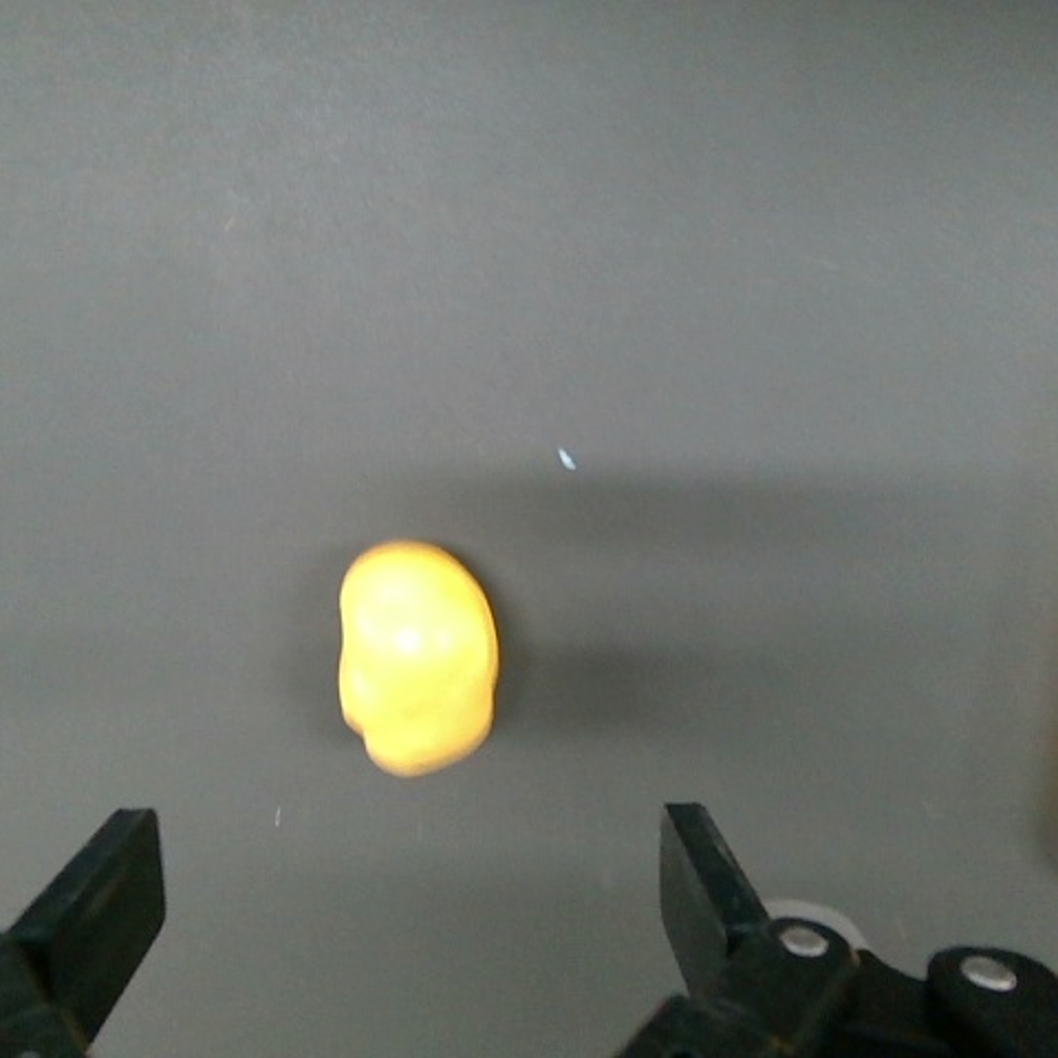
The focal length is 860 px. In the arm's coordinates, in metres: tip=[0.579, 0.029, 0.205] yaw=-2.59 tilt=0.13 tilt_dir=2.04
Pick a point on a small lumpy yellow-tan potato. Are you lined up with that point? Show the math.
Small lumpy yellow-tan potato: at (419, 662)
Going straight down, the gripper lands at: (444, 606)
Error right in the picture ≈ -0.010 m
Error up in the picture ≈ -0.020 m
Picture right, in the arm's axes = (cos(yaw), sin(yaw)) = (cos(-2.59), sin(-2.59)) = (-0.852, -0.524)
Picture up, in the arm's axes = (-sin(yaw), cos(yaw)) = (0.524, -0.852)
Move = error right · picture right + error up · picture up = -0.010 · (-0.852, -0.524) + (-0.020) · (0.524, -0.852) = (-0.002, 0.022) m
Target = tip + move = (0.579, 0.029) + (-0.002, 0.022) = (0.577, 0.051) m
Length of the move = √((-0.002)² + 0.022²) = 0.022 m
Lined up (within 0.02 m)? 0.022 ≥ 0.02, so no
